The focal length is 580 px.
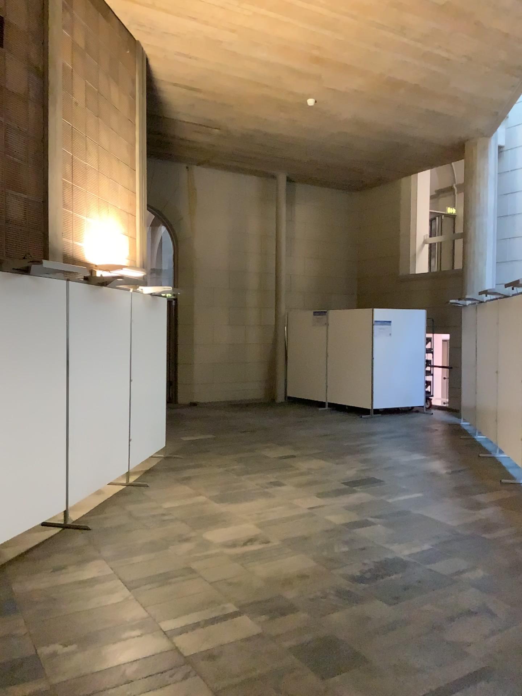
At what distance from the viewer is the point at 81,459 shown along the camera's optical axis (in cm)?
474

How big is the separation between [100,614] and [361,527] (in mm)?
2125

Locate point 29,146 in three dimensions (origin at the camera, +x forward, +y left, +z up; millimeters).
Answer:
(4438, 1766, 1486)

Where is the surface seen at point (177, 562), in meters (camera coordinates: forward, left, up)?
(3.79, 0.55, -1.46)

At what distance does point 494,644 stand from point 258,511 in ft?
7.41

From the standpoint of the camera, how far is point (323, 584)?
3496 millimetres

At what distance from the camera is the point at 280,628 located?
2994 mm

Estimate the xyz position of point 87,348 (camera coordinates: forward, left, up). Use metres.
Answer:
(4.78, 1.43, -0.06)

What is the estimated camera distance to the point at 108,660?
270cm

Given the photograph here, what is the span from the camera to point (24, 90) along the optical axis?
440 cm

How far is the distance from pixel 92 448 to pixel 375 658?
3012mm

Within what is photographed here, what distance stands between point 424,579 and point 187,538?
5.49ft

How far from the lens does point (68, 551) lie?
3.96 meters

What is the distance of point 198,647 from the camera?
2.81 m

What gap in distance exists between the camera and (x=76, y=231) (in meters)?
4.95

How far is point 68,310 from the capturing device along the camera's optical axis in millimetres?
4473
